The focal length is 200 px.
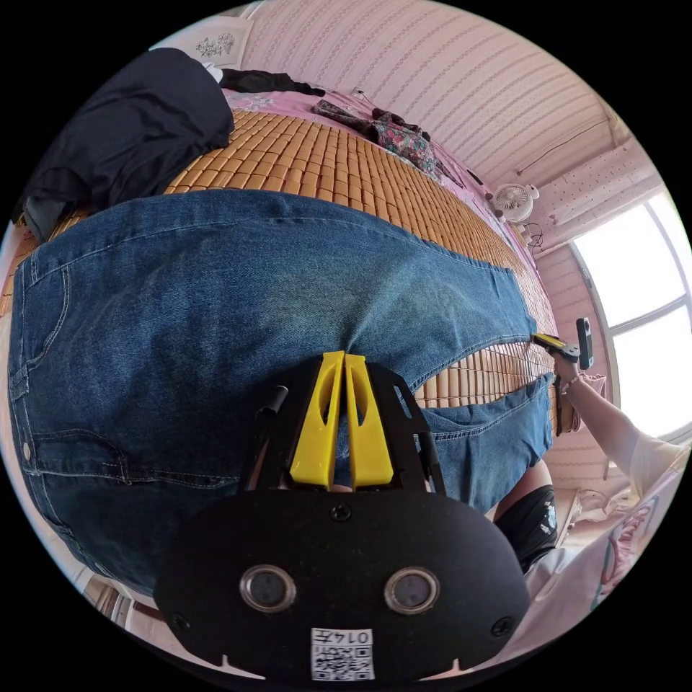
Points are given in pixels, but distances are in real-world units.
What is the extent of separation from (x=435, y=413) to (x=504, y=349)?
31.2 cm

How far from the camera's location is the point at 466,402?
0.279 metres

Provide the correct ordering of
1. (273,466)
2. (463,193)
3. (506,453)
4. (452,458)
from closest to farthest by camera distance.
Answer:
(273,466) < (452,458) < (506,453) < (463,193)

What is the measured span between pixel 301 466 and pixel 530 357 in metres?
0.720

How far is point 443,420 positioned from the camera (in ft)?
0.760

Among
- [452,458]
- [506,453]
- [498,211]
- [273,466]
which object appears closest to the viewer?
[273,466]

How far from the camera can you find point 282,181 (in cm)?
22.9

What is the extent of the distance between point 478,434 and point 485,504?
0.440 feet

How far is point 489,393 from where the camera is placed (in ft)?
1.050

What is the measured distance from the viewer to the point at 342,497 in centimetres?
5.0

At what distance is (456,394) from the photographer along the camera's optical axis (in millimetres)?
273

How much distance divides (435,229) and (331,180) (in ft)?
0.808

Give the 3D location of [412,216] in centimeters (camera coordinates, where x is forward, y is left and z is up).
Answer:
(34.8, -13.0, 27.8)

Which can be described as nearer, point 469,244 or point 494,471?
point 494,471

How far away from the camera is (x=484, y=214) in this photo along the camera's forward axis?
27.38 inches

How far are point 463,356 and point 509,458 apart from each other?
0.826 ft

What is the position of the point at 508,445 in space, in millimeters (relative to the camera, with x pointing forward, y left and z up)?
(303, -315, -181)

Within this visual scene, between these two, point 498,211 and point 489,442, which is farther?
point 498,211

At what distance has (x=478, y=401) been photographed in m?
0.296

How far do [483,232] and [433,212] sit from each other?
0.335 m

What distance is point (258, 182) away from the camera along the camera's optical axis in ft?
0.694

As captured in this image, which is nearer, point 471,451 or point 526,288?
point 471,451

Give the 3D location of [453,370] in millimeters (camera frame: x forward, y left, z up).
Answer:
(279, -156, -25)
